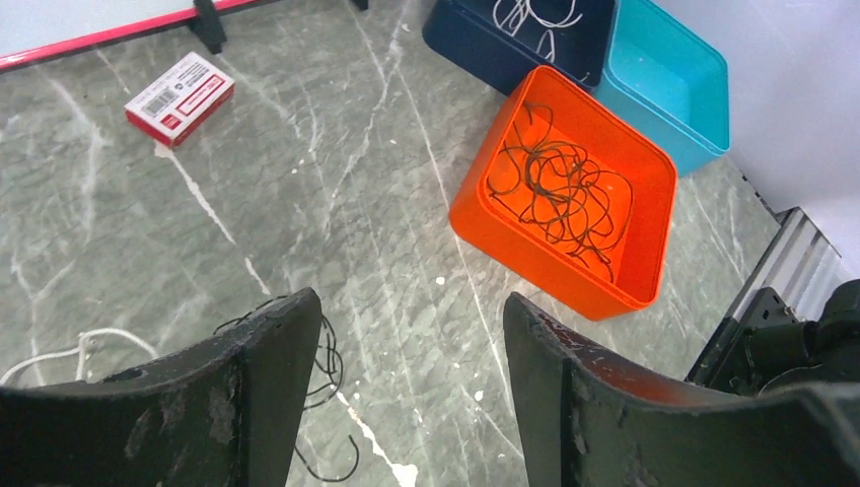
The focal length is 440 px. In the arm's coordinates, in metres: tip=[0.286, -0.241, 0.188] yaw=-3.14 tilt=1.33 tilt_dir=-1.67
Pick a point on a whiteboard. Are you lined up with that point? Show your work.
Whiteboard: pixel (49, 27)
Where the gripper would land, going straight down: (322, 369)
Gap right in the picture ≈ -0.205 m
Gap up in the picture ≈ 0.197 m
Picture right, in the arm's axes = (cos(yaw), sin(yaw)) = (cos(-3.14), sin(-3.14)) = (-1.000, -0.002)
Picture up, in the arm's axes = (-sin(yaw), cos(yaw)) = (0.002, -1.000)
Move = gap right × picture right + gap up × picture up = -0.205 × (-1.000, -0.002) + 0.197 × (0.002, -1.000) = (0.205, -0.197) m
Goal = tip + move = (0.286, -0.241) + (0.205, -0.197) = (0.491, -0.438) m
Distance to move = √(0.205² + (-0.197)²) = 0.284 m
Lined up (within 0.02 m)? 0.284 ≥ 0.02, so no
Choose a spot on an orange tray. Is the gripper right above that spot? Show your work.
Orange tray: pixel (604, 288)
Where the gripper would land, going straight down: (322, 369)
Gap right in the picture ≈ 0.212 m
Gap up in the picture ≈ 0.072 m
Picture right, in the arm's axes = (cos(yaw), sin(yaw)) = (cos(-3.14), sin(-3.14)) = (-1.000, -0.002)
Picture up, in the arm's axes = (-sin(yaw), cos(yaw)) = (0.002, -1.000)
Move = gap right × picture right + gap up × picture up = 0.212 × (-1.000, -0.002) + 0.072 × (0.002, -1.000) = (-0.212, -0.072) m
Goal = tip + move = (0.286, -0.241) + (-0.212, -0.072) = (0.074, -0.313) m
Distance to move = √((-0.212)² + (-0.072)²) = 0.224 m
Lined up (within 0.02 m)? 0.224 ≥ 0.02, so no
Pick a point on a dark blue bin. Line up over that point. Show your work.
Dark blue bin: pixel (500, 58)
Where the gripper would land, going straight down: (322, 369)
Gap right in the picture ≈ 0.132 m
Gap up in the picture ≈ 0.301 m
Picture right, in the arm's axes = (cos(yaw), sin(yaw)) = (cos(-3.14), sin(-3.14)) = (-1.000, -0.002)
Picture up, in the arm's axes = (-sin(yaw), cos(yaw)) = (0.002, -1.000)
Move = gap right × picture right + gap up × picture up = 0.132 × (-1.000, -0.002) + 0.301 × (0.002, -1.000) = (-0.131, -0.301) m
Goal = tip + move = (0.286, -0.241) + (-0.131, -0.301) = (0.155, -0.542) m
Distance to move = √((-0.131)² + (-0.301)²) = 0.328 m
Lined up to begin with (within 0.02 m)? 0.328 ≥ 0.02, so no
